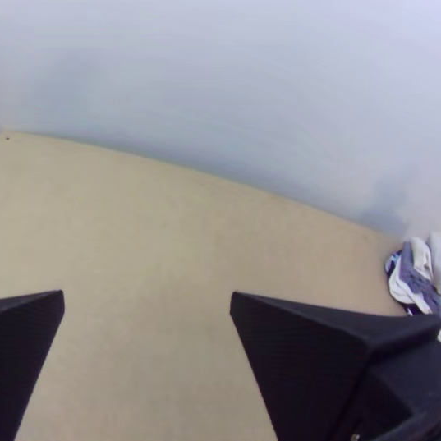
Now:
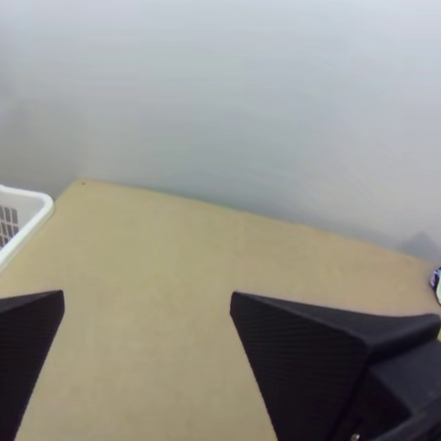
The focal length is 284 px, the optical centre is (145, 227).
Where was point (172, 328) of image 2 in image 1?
[86, 333]
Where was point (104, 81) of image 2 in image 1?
[23, 24]
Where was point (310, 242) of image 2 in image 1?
[258, 211]
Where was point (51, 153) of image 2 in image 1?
out of view
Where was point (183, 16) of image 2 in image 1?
out of view
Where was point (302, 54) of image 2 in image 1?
out of view
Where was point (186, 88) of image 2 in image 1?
[122, 29]
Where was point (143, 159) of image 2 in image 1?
[72, 109]
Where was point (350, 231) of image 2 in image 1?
[308, 195]
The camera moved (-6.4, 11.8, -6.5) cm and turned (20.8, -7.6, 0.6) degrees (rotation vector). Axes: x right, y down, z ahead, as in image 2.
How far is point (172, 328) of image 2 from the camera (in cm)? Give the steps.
Same point in image 1: (86, 333)
Lens distortion: too large to triangulate
Depth: about 33.5 cm
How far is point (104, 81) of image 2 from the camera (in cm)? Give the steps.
Same point in image 1: (23, 24)
Lens distortion: too large to triangulate
Depth: about 52.2 cm
